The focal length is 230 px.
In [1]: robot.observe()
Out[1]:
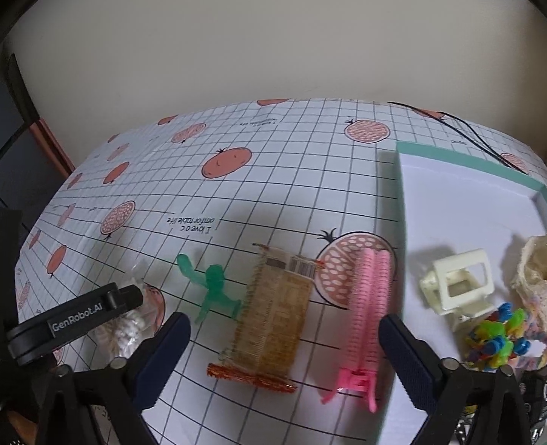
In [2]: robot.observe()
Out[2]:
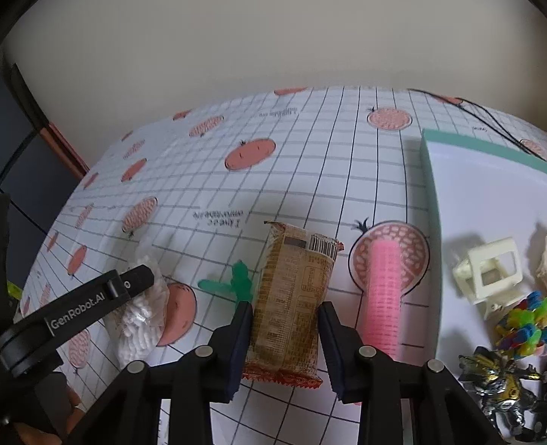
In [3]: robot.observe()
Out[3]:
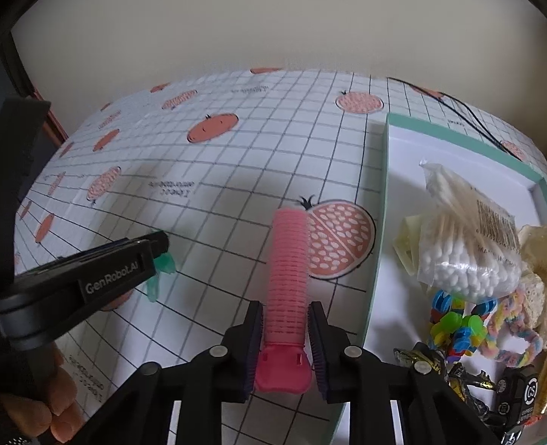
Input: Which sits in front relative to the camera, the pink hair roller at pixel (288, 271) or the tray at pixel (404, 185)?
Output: the pink hair roller
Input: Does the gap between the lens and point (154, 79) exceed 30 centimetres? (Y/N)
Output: Y
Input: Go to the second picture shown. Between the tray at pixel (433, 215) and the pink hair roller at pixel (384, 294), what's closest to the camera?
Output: the pink hair roller
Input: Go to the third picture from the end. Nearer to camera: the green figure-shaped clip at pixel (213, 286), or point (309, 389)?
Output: point (309, 389)
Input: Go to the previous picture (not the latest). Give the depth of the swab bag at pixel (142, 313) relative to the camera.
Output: 14.0 centimetres
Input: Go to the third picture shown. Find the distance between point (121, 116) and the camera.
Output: 42.9 centimetres
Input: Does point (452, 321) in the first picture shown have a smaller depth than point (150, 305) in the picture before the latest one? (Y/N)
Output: Y
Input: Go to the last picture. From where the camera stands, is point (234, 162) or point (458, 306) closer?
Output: point (458, 306)
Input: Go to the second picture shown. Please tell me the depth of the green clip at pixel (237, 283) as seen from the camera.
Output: 18.0 centimetres
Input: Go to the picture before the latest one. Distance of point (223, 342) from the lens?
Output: 7.9 centimetres
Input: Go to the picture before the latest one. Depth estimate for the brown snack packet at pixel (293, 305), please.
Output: 11.1 centimetres
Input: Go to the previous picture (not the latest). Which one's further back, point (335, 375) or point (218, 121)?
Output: point (218, 121)
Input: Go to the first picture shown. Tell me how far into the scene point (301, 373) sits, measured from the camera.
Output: 12.6 centimetres
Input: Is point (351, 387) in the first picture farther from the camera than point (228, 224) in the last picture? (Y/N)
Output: N
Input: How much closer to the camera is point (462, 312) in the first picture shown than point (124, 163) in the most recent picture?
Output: 18.6 centimetres
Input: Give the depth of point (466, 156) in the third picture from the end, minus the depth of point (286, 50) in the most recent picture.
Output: -18.3 centimetres
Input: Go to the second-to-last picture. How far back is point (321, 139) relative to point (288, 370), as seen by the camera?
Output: 17.8 centimetres
